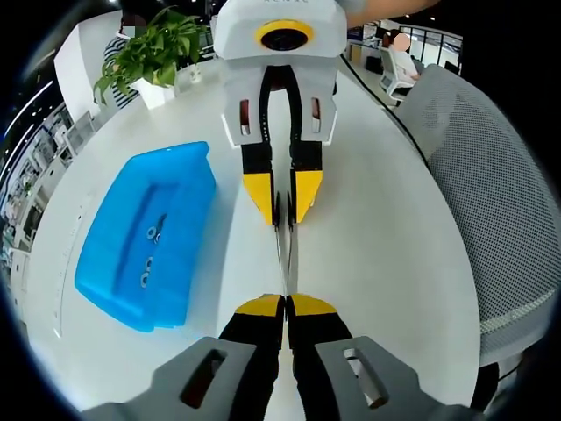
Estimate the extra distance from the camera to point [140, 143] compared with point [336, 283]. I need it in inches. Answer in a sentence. The front-to-back separation from point [336, 283] back to point [140, 143] is 6.3 inches.
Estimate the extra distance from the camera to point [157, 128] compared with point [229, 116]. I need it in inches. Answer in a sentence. The front-to-back separation from point [229, 116] back to point [157, 128] is 8.0 inches.
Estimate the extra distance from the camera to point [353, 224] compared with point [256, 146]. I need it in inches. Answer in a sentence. The front-to-back separation from point [256, 146] back to point [353, 224] is 1.3 inches.
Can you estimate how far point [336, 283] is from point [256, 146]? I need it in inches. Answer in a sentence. Measured point to point, point [256, 146] and point [336, 283] are 4.6 inches apart.
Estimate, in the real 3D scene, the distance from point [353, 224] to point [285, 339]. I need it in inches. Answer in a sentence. Point [285, 339] lies at a distance from point [353, 224] of about 4.5 inches.
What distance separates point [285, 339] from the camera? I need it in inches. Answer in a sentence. The distance from the camera to point [285, 339] is 4.4 inches.
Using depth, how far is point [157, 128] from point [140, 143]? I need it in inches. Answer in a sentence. The distance from point [157, 128] to point [140, 143] is 2.2 inches.
